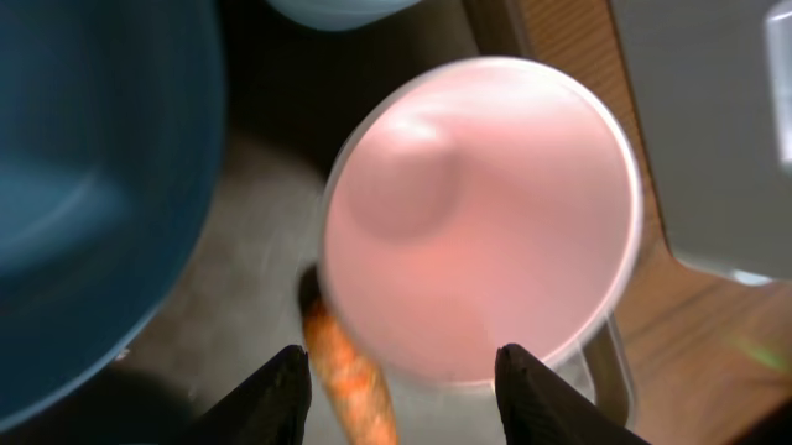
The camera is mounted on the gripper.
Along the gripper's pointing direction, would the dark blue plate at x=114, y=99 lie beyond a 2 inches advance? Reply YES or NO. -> YES
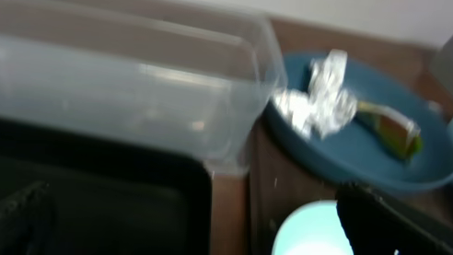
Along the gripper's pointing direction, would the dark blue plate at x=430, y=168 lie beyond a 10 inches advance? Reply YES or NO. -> NO
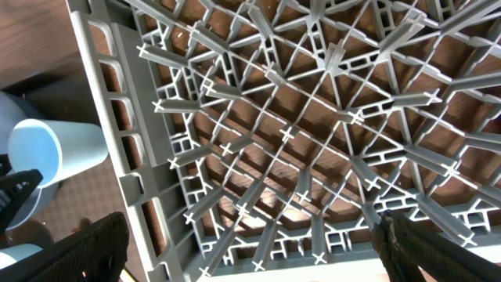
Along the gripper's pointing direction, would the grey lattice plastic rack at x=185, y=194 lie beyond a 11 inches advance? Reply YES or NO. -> NO
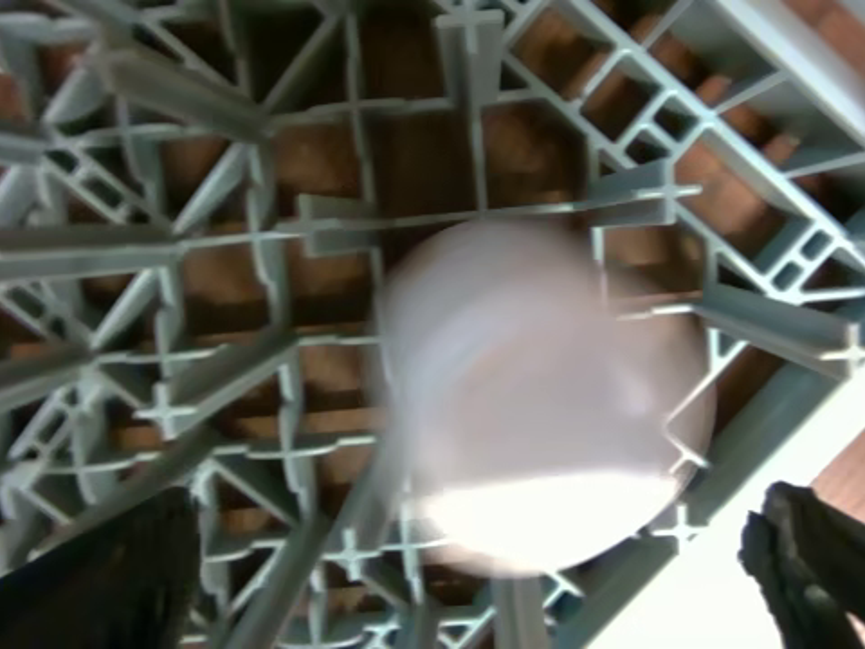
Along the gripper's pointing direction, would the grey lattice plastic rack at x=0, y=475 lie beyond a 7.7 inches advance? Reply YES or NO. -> NO
